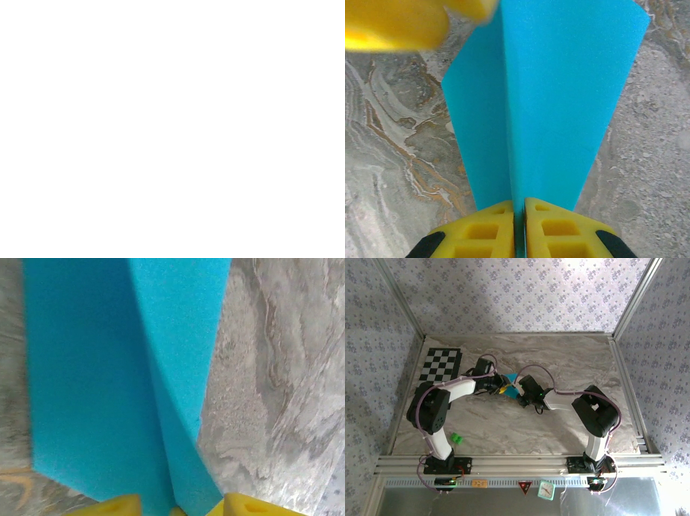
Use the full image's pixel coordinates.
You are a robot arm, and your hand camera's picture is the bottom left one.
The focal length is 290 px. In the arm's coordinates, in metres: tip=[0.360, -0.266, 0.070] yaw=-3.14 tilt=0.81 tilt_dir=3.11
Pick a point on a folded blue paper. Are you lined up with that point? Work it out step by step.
Folded blue paper: at (106, 370)
Going straight down, the gripper lands at: (94, 445)
Gap right in the image ≈ 0.010 m
Gap up in the image ≈ 0.032 m
Image right, in the arm's axes = (cos(yaw), sin(yaw)) = (cos(-3.14), sin(-3.14)) = (-1.000, -0.002)
Image up, in the arm's axes = (-sin(yaw), cos(yaw)) = (0.002, -1.000)
Move = gap right × image right + gap up × image up = 0.010 × (-1.000, -0.002) + 0.032 × (0.002, -1.000) = (-0.010, -0.032) m
New position = tip + move = (0.360, -0.266) + (-0.010, -0.032) = (0.350, -0.298) m
Distance to move = √((-0.010)² + (-0.032)²) = 0.034 m
Lined up (within 0.02 m)? 0.034 ≥ 0.02, so no
